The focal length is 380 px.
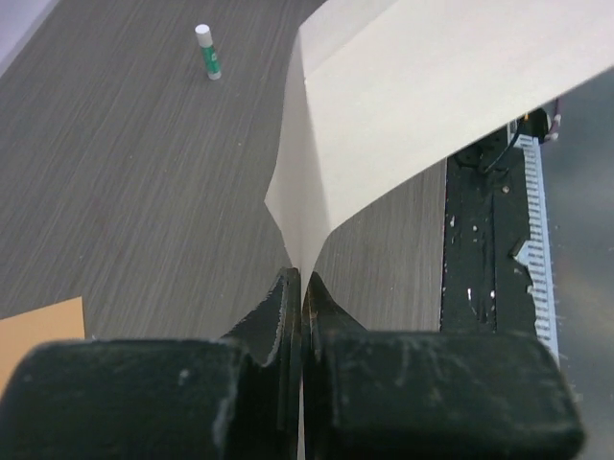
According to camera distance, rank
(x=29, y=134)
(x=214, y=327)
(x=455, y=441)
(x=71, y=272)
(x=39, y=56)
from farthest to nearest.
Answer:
(x=39, y=56) → (x=29, y=134) → (x=71, y=272) → (x=214, y=327) → (x=455, y=441)

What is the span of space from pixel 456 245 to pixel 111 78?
576 millimetres

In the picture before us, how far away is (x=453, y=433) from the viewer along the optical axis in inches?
1.16

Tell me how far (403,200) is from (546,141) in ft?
0.78

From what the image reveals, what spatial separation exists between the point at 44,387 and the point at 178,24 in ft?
2.46

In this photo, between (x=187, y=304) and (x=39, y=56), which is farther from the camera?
(x=39, y=56)

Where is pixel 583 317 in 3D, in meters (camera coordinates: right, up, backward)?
(0.312, -0.097, -0.421)

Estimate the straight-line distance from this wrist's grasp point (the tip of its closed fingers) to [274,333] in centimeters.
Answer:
6.5

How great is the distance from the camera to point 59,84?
588mm

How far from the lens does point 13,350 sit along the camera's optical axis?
40.9cm

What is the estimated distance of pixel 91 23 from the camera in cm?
65.4

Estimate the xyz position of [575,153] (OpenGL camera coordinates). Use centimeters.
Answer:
(37.5, 11.0, -52.2)

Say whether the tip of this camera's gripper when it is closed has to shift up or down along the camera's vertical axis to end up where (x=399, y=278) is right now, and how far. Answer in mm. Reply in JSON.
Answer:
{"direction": "down", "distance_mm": 37}

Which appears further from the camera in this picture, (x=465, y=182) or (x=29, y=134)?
(x=29, y=134)

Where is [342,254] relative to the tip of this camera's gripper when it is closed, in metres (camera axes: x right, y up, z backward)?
(0.046, -0.009, -0.309)

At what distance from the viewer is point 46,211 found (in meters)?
0.49

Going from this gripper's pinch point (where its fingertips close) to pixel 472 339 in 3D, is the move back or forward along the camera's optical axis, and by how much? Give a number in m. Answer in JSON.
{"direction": "back", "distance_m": 0.115}

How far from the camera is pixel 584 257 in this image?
0.45m

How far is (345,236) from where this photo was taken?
0.47 meters

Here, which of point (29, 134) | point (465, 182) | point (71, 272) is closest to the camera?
point (71, 272)

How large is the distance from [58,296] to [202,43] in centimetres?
38.3

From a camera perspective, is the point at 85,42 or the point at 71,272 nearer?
the point at 71,272

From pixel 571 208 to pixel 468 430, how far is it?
563mm

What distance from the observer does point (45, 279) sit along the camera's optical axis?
445mm

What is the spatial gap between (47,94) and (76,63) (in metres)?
0.07

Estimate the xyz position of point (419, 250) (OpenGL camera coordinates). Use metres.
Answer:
(0.137, -0.023, -0.461)

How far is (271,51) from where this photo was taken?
2.026 ft
